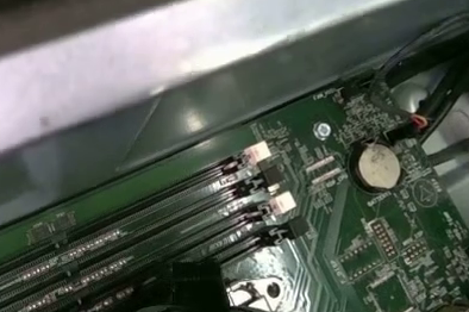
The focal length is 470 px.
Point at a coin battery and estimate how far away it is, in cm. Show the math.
Location: (373, 162)
Endpoints: (377, 143), (377, 192)
Size in pixels = 192 − 143 = 49 px
Actual size ≈ 2.1 cm
Distance = focal length × actual size / size in pixels = 470 × 2.1 / 49 = 20.1 cm
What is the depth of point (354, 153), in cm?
20.4
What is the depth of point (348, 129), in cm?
20.9
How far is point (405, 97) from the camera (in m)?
0.24
